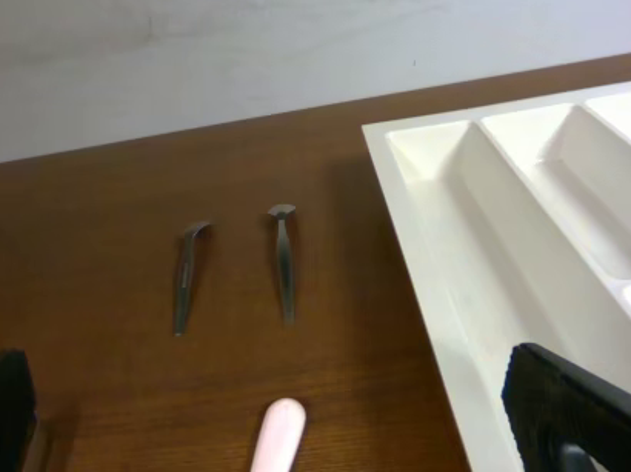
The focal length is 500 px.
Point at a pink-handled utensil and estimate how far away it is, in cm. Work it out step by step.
Position in the image: (282, 426)
Endpoints: (260, 431), (298, 443)
Size in pixels = √((298 - 260)² + (443 - 431)²) = 40 px
True size ≈ 2.0 cm
Distance = focal length · true size / size in pixels = 500 · 2.0 / 40 = 25.0 cm
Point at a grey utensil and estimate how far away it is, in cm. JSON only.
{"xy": [279, 211], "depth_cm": 43.2}
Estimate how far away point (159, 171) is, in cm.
54.4
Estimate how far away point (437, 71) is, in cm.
59.3
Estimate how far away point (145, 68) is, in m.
0.591
